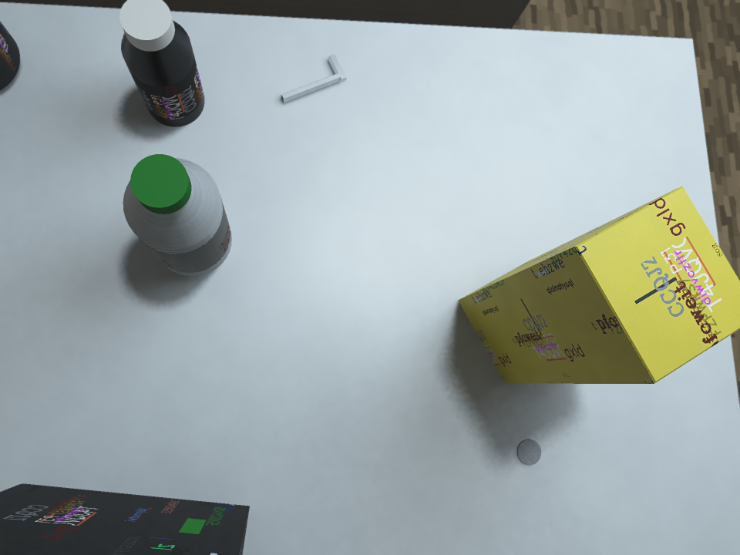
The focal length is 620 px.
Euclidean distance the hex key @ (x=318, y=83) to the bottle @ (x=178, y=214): 0.200 m.
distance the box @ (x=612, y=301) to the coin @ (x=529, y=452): 0.219 m.
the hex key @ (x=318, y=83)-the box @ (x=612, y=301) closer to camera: The box.
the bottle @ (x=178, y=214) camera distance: 0.350 m.
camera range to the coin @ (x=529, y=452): 0.476 m.
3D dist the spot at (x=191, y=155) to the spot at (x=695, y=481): 0.472 m.
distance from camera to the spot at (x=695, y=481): 0.494 m.
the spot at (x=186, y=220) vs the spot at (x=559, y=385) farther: The spot at (x=559, y=385).
